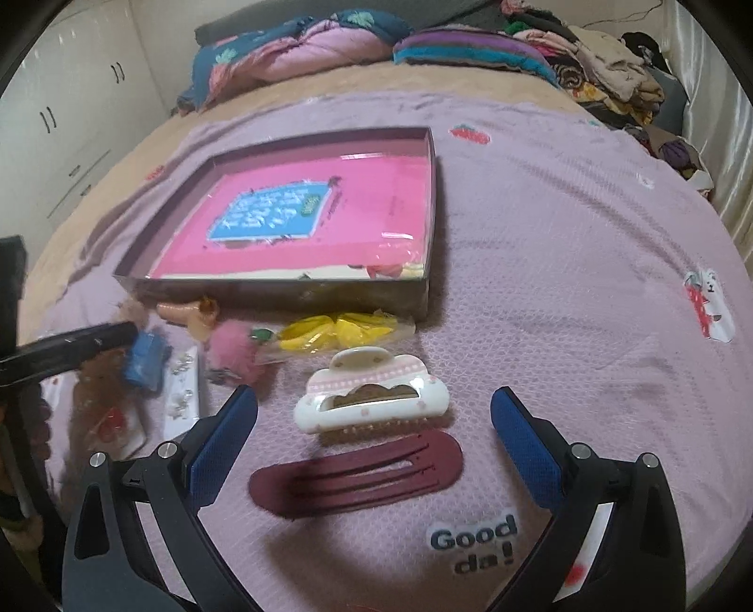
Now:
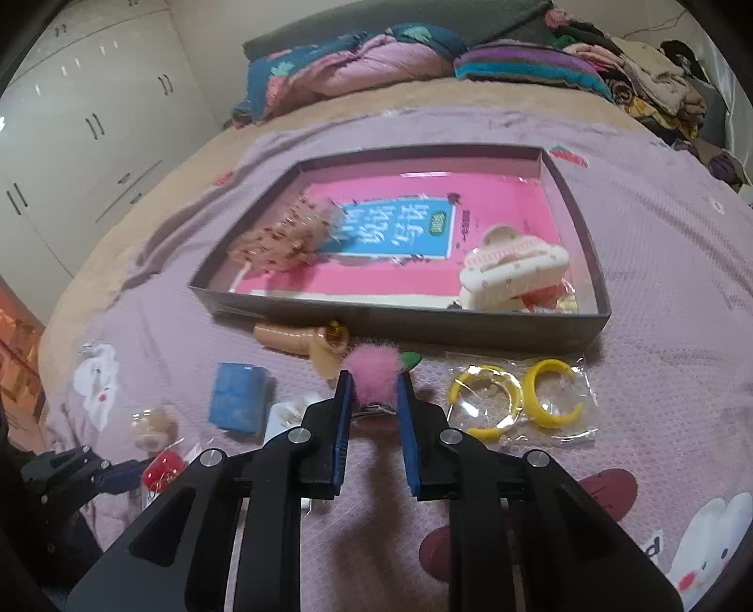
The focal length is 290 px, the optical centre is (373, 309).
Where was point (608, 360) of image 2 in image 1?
[448, 325]
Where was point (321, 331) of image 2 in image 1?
[197, 304]
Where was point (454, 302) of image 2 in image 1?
[305, 274]
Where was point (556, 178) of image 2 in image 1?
[432, 156]
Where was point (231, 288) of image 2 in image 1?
[148, 274]
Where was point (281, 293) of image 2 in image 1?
[179, 276]
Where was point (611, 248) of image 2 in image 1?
[481, 218]
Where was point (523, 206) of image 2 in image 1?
[398, 184]
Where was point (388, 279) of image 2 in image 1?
[258, 258]
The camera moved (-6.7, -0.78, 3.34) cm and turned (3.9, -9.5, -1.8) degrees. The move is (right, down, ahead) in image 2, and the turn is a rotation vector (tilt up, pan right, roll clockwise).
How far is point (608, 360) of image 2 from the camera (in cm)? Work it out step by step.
In image 1: (448, 325)
Lens distortion: too large to triangulate
Depth ≈ 12.7 cm
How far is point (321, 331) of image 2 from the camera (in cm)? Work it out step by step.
In image 1: (197, 304)
Lens distortion: too large to triangulate
Depth ≈ 17.1 cm
